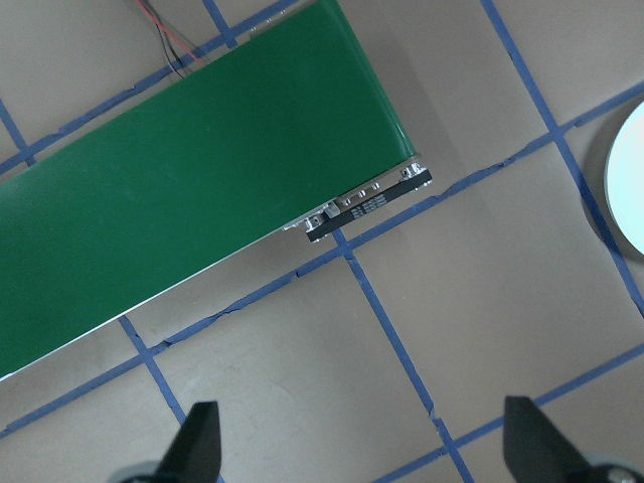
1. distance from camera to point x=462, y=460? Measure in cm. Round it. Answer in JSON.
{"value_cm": 50}
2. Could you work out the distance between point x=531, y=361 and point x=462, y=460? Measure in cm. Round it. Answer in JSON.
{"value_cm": 13}
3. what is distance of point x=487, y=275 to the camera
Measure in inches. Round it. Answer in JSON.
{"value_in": 19}
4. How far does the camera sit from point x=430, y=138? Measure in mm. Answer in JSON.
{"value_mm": 468}
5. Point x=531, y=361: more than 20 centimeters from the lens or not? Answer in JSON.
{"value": true}
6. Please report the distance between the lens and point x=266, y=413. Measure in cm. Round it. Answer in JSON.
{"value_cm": 50}
